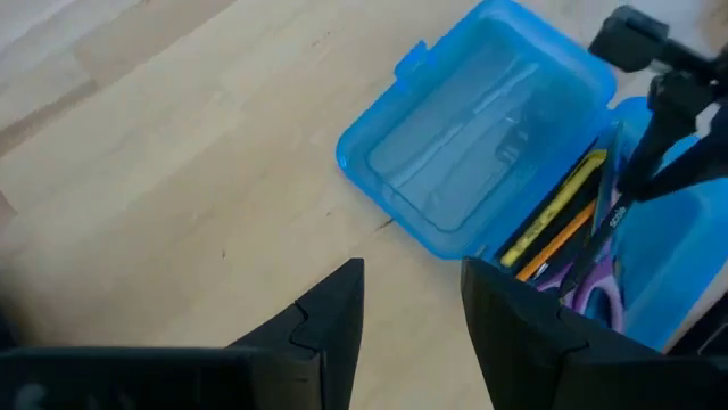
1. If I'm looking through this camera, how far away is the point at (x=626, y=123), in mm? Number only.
317
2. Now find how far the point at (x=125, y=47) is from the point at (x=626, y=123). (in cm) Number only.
43.6
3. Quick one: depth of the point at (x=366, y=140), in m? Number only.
0.314
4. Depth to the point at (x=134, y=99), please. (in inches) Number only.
12.0
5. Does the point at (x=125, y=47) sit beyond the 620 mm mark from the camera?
No
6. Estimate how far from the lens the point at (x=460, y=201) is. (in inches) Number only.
12.4
